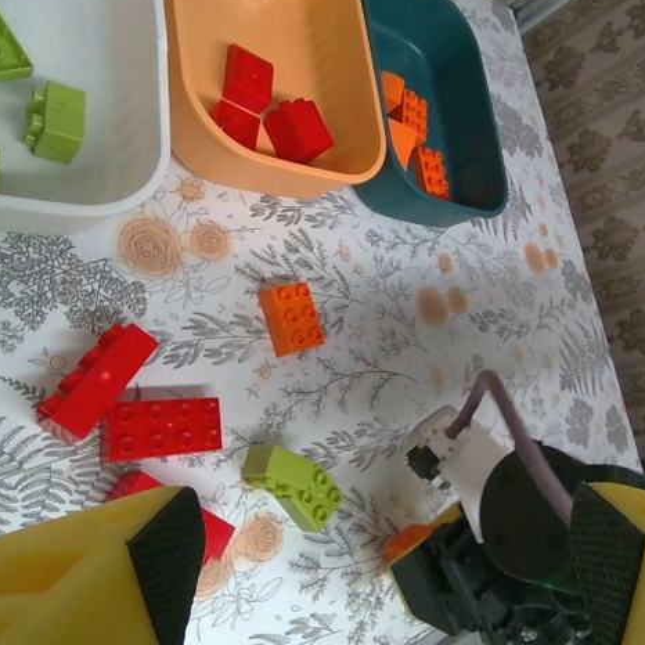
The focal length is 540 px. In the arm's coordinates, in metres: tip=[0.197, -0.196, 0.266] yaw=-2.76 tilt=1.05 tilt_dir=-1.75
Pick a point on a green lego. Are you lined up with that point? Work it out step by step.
Green lego: pixel (56, 108)
Spot straight below the gripper: (48, 521)
Error right in the picture: about -0.045 m
Error up in the picture: about 0.208 m
Picture right, in the arm's axes = (cos(yaw), sin(yaw)) = (cos(-2.76), sin(-2.76)) = (-0.928, -0.372)
Picture up, in the arm's axes = (-sin(yaw), cos(yaw)) = (0.372, -0.928)
Move = error right * picture right + error up * picture up = -0.045 * (-0.928, -0.372) + 0.208 * (0.372, -0.928) = (0.119, -0.176) m
New position = tip + move = (0.197, -0.196) + (0.119, -0.176) = (0.316, -0.372) m
Length of the move = sqrt(0.119^2 + (-0.176)^2) = 0.212 m
Lined up (within 0.02 m)? 0.212 >= 0.02, so no
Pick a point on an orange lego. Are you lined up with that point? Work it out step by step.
Orange lego: pixel (289, 309)
Spot straight below the gripper: (48, 521)
Error right in the picture: about 0.119 m
Error up in the picture: about 0.138 m
Picture right, in the arm's axes = (cos(yaw), sin(yaw)) = (cos(-2.76), sin(-2.76)) = (-0.928, -0.372)
Picture up, in the arm's axes = (-sin(yaw), cos(yaw)) = (0.372, -0.928)
Move = error right * picture right + error up * picture up = 0.119 * (-0.928, -0.372) + 0.138 * (0.372, -0.928) = (-0.059, -0.172) m
New position = tip + move = (0.197, -0.196) + (-0.059, -0.172) = (0.138, -0.368) m
Length of the move = sqrt((-0.059)^2 + (-0.172)^2) = 0.182 m
Lined up (within 0.02 m)? 0.182 >= 0.02, so no
